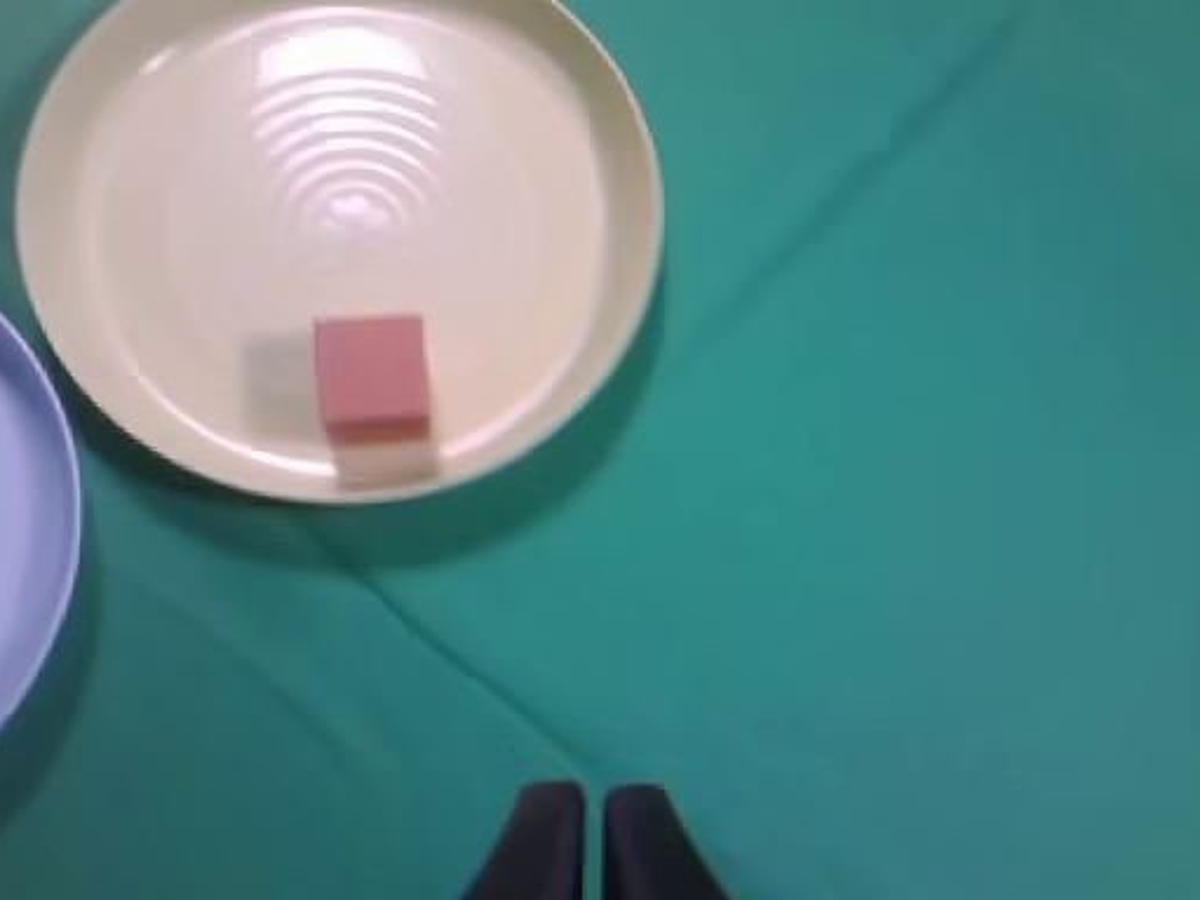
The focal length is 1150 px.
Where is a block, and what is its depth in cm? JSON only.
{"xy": [372, 358], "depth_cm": 32.6}
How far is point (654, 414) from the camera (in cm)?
36.8
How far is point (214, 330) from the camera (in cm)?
35.4
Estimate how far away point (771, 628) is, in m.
0.36
